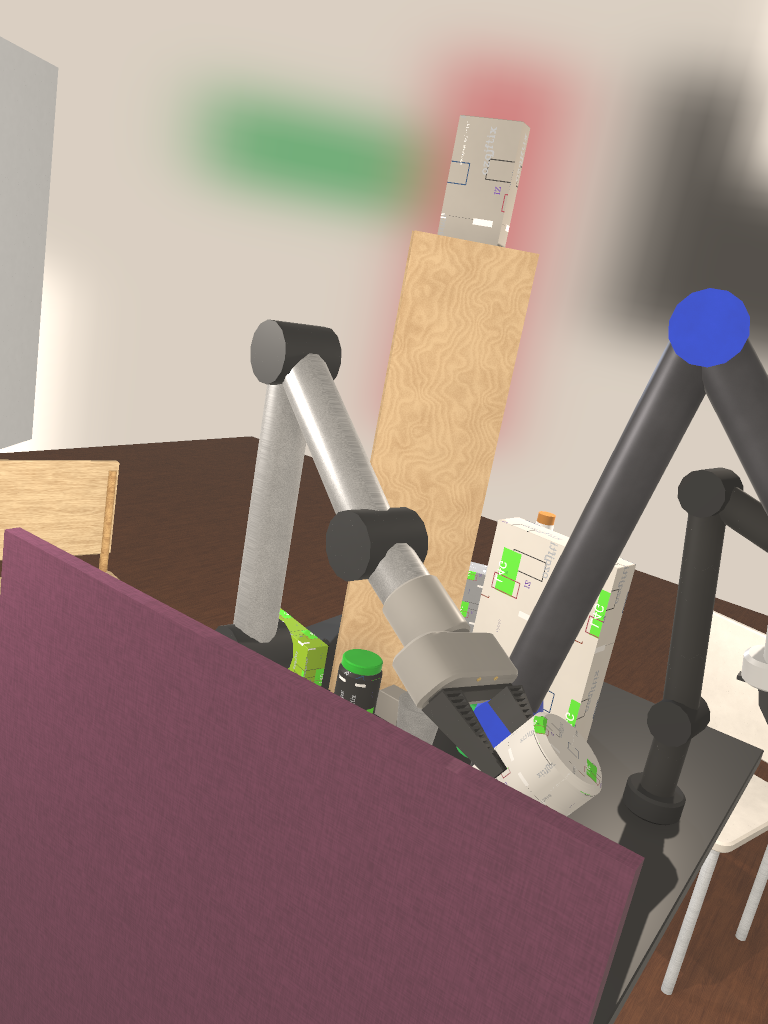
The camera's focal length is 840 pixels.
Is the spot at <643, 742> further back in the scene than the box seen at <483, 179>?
Yes
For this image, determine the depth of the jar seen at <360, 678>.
Its depth is about 125.1 centimetres.
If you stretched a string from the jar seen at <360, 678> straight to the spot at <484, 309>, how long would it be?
Around 56.5 centimetres, point to point.
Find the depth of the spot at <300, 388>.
Close to 97.3 centimetres.
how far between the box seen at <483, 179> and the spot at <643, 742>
Straight line: 91.7 centimetres.
